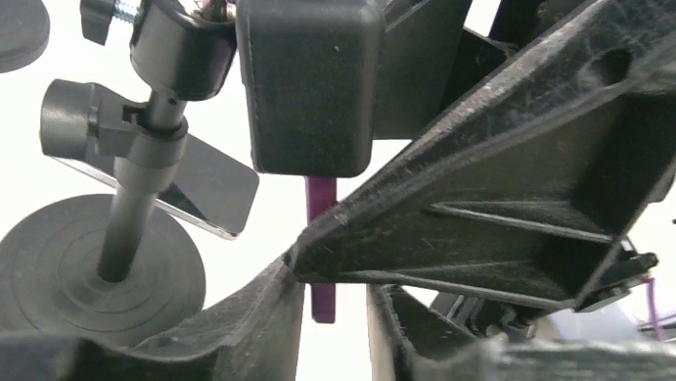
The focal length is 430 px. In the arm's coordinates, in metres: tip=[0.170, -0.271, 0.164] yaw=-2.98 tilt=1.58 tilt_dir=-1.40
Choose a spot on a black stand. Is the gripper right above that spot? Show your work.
Black stand: pixel (97, 271)
Where the gripper would land: (332, 260)
Error right in the image: about -0.068 m
Error up in the image: about 0.042 m, ignoring height (the point only appears below the landing spot because of the viewpoint)
Image right, in the arm's axes = (cos(yaw), sin(yaw)) = (cos(-2.98), sin(-2.98)) = (-0.987, -0.161)
Image up, in the arm's axes = (-sin(yaw), cos(yaw)) = (0.161, -0.987)
Move = error right * image right + error up * image up = -0.068 * (-0.987, -0.161) + 0.042 * (0.161, -0.987) = (0.074, -0.031) m
Target = tip + move = (0.170, -0.271) + (0.074, -0.031) = (0.244, -0.302) m
Distance to move = sqrt(0.074^2 + (-0.031)^2) = 0.080 m
Lined up (within 0.02 m)? 0.080 >= 0.02, so no
